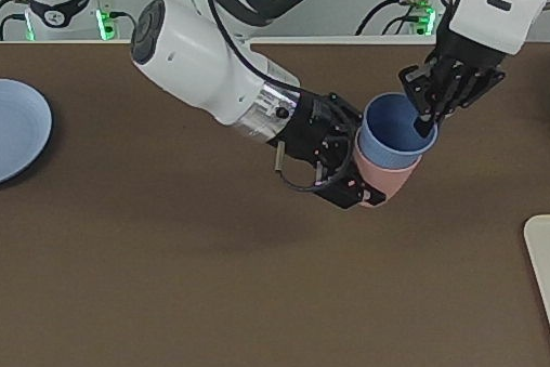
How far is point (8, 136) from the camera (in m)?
1.093
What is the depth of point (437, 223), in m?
1.021
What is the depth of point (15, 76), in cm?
115.9
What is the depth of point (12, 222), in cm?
101.1
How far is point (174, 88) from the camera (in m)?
0.683
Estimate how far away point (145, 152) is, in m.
1.092
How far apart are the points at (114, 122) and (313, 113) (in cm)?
50.1
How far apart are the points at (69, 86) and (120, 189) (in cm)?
24.9
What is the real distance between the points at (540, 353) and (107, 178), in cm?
68.7
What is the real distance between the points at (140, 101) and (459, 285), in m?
0.613
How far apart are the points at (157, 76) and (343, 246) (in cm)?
44.4
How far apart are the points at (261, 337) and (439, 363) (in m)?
0.242
